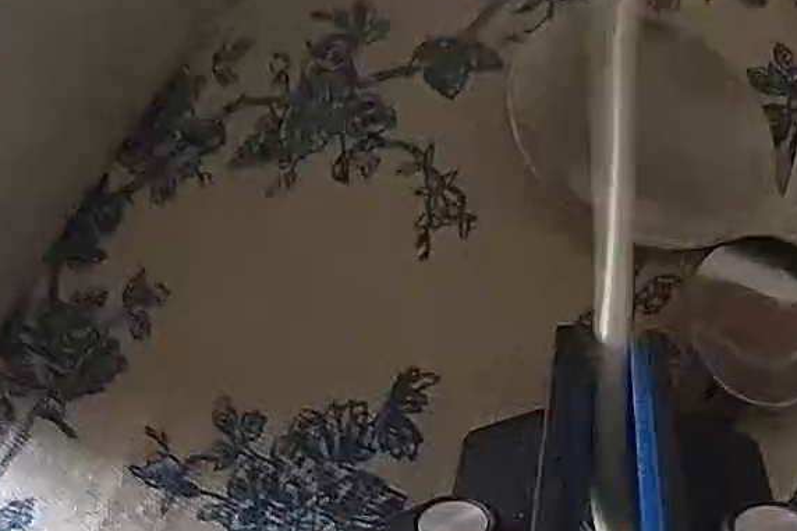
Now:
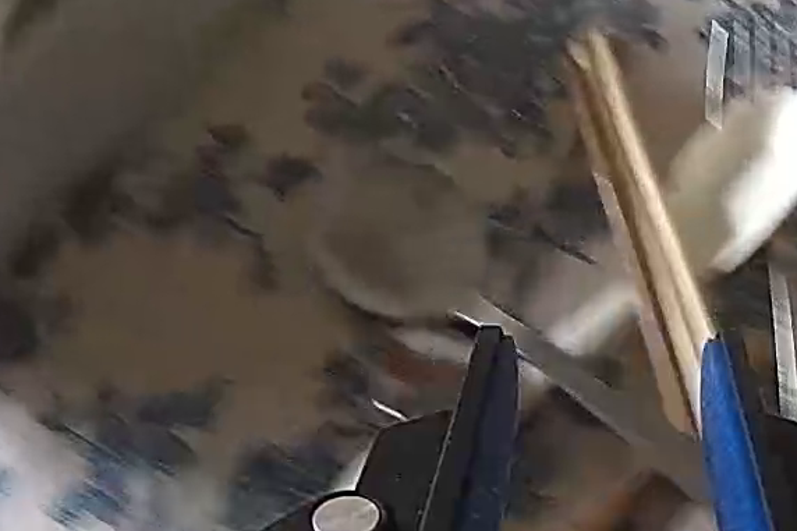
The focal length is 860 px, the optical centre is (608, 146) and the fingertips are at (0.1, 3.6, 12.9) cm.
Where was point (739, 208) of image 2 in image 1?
out of view
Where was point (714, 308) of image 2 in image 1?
out of view
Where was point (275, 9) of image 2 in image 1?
out of view
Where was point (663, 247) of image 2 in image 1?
out of view
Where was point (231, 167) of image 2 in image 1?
[363, 61]
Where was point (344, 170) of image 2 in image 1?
[531, 46]
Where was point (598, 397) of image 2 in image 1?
out of view
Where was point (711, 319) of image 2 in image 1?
out of view
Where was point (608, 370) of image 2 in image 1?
out of view
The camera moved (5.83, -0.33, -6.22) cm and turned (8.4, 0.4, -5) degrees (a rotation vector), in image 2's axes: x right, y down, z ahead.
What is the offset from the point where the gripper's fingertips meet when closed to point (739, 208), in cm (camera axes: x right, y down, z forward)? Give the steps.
In image 1: out of view, so can't triangulate
Depth by eye ≈ 22.0 cm
Right of the camera = (x - centre x) · depth / focal length = (739 - 608) · 22.0 / 860 = 3.4 cm
Down from the camera = (y - centre y) · depth / focal length = (208 - 146) · 22.0 / 860 = 1.6 cm
Offset = (right, down, depth) - fingertips = (3.4, 1.6, 22.0) - (0.1, 3.6, 12.9) = (3.3, -2.0, 9.1) cm
Between the fingers? no
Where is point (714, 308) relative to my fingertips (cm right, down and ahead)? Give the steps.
In image 1: out of view, so can't triangulate
Depth by eye ≈ 20.6 cm
Right of the camera = (x - centre x) · depth / focal length = (714 - 608) · 20.6 / 860 = 2.5 cm
Down from the camera = (y - centre y) · depth / focal length = (308 - 146) · 20.6 / 860 = 3.9 cm
Offset = (right, down, depth) - fingertips = (2.5, 3.9, 20.6) - (0.1, 3.6, 12.9) = (2.4, 0.3, 7.7) cm
Between the fingers? no
